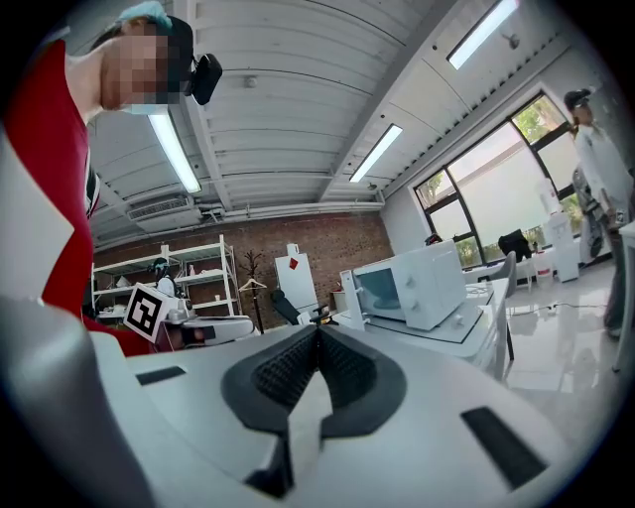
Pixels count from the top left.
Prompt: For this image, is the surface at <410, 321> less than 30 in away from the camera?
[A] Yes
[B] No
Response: [A] Yes

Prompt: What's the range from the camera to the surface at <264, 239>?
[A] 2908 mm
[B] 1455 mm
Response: [A] 2908 mm

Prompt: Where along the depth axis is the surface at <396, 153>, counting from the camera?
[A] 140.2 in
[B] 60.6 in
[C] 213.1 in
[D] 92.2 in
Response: [D] 92.2 in

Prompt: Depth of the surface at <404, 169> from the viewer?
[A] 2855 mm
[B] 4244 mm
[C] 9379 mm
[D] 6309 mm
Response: [A] 2855 mm

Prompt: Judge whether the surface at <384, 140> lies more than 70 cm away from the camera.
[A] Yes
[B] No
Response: [A] Yes

